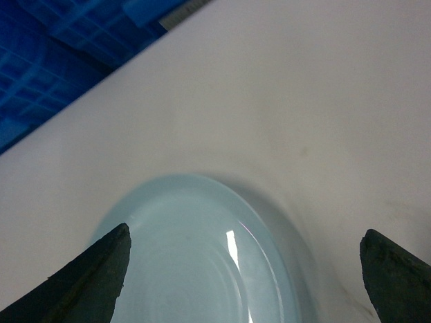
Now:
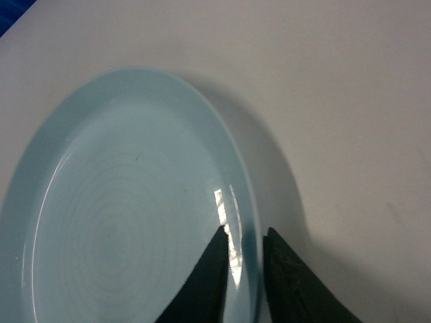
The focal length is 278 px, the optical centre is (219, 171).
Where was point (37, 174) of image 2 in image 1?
hidden
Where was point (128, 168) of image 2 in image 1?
[153, 259]
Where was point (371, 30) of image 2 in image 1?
[313, 188]
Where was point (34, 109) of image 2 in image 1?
[78, 195]
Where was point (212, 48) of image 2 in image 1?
[215, 178]
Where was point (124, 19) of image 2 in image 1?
[151, 138]
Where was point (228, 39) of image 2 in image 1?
[225, 173]
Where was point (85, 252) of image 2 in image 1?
[119, 321]
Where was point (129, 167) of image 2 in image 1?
[154, 258]
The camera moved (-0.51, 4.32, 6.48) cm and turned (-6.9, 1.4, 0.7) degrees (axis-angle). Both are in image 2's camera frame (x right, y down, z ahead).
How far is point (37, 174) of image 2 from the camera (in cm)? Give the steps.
Same point in image 1: hidden, so can't triangulate
Depth by eye: about 18.2 cm
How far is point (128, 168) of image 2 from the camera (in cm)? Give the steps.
Same point in image 1: (153, 259)
Lens distortion: small
Corrected for the turn = (153, 259) rotated by (6.9, -1.4, -0.7) degrees = (149, 225)
Shift in y = 225 - 168 = 57 px
Pixels from centre = 225 - 171 = 54 px
Depth = (focal length * move down - pixels from centre * move ahead) / shift = (278 * 4.32 - 54 * 6.48) / 57 = (1200.96 - 349.92) / 57 = 851.04 / 57 = 14.9 cm
